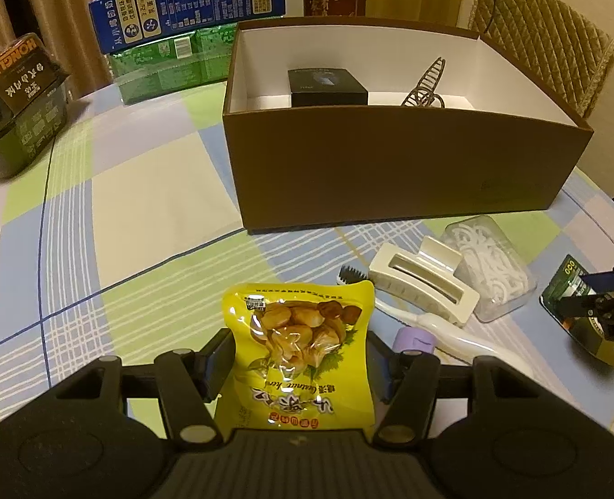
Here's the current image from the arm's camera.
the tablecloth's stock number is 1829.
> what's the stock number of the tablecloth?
the tablecloth's stock number is 1829.
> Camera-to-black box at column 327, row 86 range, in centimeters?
33.1cm.
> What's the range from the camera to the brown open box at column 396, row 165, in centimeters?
25.1cm.
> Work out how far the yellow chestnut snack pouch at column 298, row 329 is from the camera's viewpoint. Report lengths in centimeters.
13.1cm.
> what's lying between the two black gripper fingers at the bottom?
a yellow snack pouch
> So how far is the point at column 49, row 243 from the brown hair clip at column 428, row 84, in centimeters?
49.2cm.
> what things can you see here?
there's an open brown box with a few things in it, a yellow snack pouch, a cream hair clip, a toothbrush, a clear case and some other packs on a checked tablecloth.
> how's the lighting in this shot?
a bit dim but clear enough
